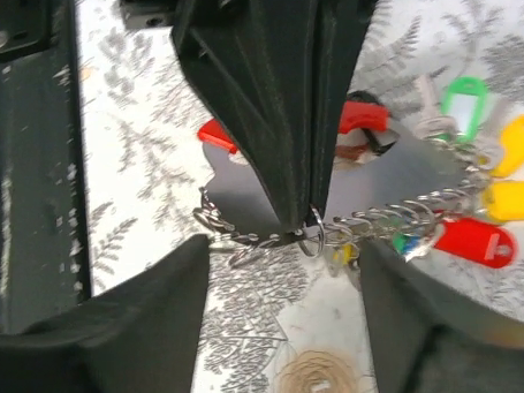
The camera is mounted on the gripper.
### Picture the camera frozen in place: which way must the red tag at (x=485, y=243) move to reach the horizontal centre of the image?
Left.

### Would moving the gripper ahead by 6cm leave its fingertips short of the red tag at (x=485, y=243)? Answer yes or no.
No.

